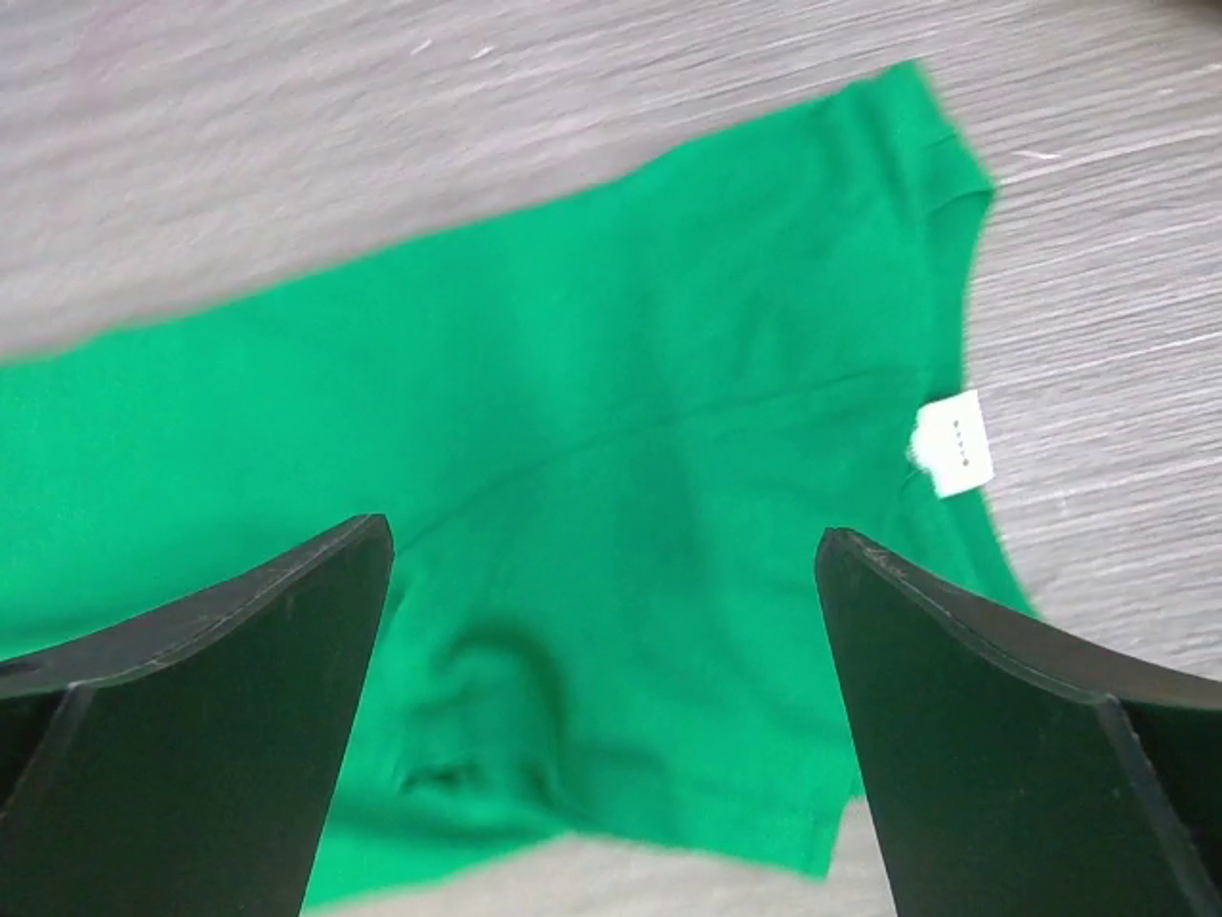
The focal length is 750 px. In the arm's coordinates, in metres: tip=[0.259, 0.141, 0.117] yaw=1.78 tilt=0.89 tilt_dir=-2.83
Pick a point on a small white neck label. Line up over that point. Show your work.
Small white neck label: pixel (948, 438)
Spot straight below the gripper: (642, 515)
Error right in the picture ≈ 0.098 m
Error up in the picture ≈ 0.026 m
Picture right, in the arm's axes = (cos(yaw), sin(yaw)) = (cos(1.78), sin(1.78)) = (-0.208, 0.978)
Picture up, in the arm's axes = (-sin(yaw), cos(yaw)) = (-0.978, -0.208)
Move = error right × picture right + error up × picture up = 0.098 × (-0.208, 0.978) + 0.026 × (-0.978, -0.208) = (-0.046, 0.090) m
New position = tip + move = (0.259, 0.141) + (-0.046, 0.090) = (0.213, 0.231) m
Distance to move = √((-0.046)² + 0.090²) = 0.101 m
Lined up before moving (within 0.02 m)? 0.101 ≥ 0.02, so no
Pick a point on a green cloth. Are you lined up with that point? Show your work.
Green cloth: pixel (613, 400)
Spot straight below the gripper: (642, 515)
Error right in the picture ≈ -0.010 m
Error up in the picture ≈ 0.039 m
Picture right, in the arm's axes = (cos(yaw), sin(yaw)) = (cos(1.78), sin(1.78)) = (-0.208, 0.978)
Picture up, in the arm's axes = (-sin(yaw), cos(yaw)) = (-0.978, -0.208)
Move = error right × picture right + error up × picture up = -0.010 × (-0.208, 0.978) + 0.039 × (-0.978, -0.208) = (-0.036, -0.018) m
New position = tip + move = (0.259, 0.141) + (-0.036, -0.018) = (0.223, 0.123) m
Distance to move = √((-0.036)² + (-0.018)²) = 0.040 m
Lined up (within 0.02 m)? 0.040 ≥ 0.02, so no
